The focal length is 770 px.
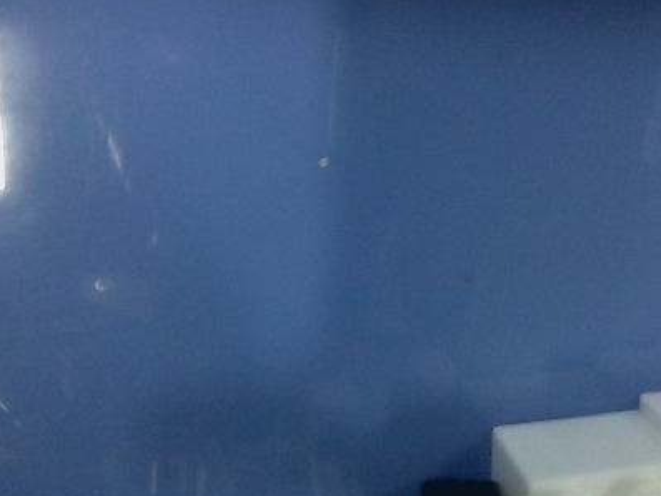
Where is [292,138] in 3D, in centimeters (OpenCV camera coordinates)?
(-0.6, -1.8, 12.9)

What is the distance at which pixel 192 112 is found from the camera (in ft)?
0.410

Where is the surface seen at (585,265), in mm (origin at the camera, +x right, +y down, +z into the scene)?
(49, 3, 144)

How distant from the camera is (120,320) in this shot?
0.439ft

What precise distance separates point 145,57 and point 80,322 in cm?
4.5

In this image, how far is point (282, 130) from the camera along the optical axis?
0.420 feet

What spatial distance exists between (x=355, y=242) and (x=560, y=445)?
0.180 ft

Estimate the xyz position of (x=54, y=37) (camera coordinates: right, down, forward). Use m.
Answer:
(-0.041, -0.031, 0.119)

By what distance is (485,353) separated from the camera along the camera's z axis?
0.147 metres

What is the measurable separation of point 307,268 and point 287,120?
0.026 meters

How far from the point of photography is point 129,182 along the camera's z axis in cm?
12.7

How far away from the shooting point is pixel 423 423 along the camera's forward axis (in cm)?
15.0

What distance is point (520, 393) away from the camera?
151 mm

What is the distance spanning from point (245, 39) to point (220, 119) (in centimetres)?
1.3

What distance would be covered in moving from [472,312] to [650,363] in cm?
4.2

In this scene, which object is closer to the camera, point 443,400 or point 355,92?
point 355,92

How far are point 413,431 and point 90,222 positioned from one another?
71 mm

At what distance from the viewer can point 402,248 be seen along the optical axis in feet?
0.451

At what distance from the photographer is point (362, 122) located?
0.425 feet
